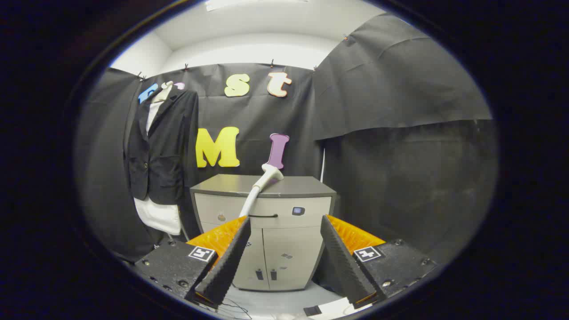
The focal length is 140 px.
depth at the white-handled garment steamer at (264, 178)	21 inches
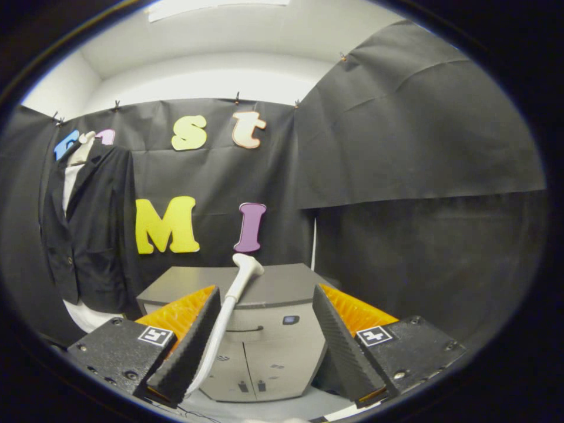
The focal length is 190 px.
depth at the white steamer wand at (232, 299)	15 inches
